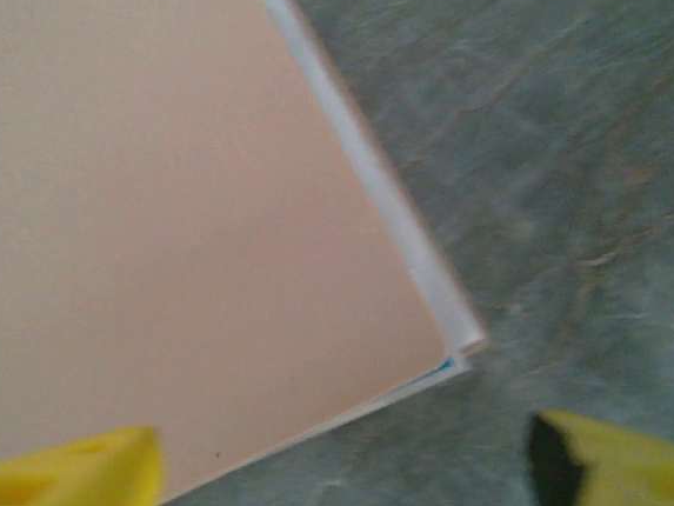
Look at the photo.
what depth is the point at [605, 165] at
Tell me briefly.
In this image, the depth of the point at [605, 165] is roughly 0.201 metres.
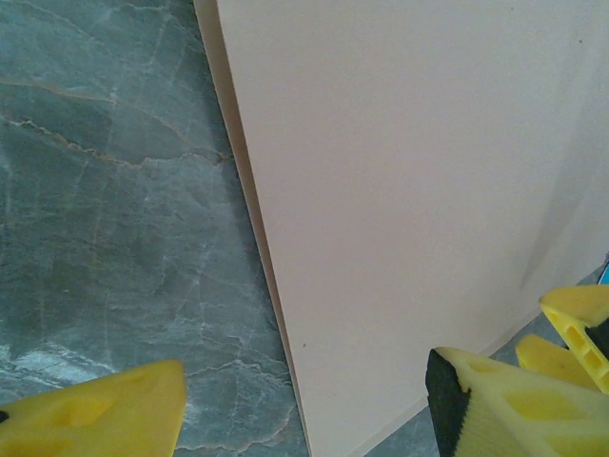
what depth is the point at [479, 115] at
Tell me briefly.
In this image, the depth of the point at [479, 115] is roughly 0.196 metres.
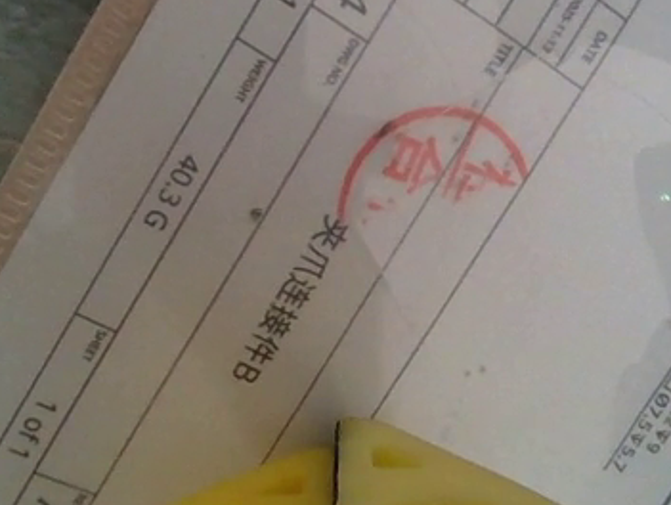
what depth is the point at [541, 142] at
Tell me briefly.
In this image, the depth of the point at [541, 142] is roughly 0.092 metres.
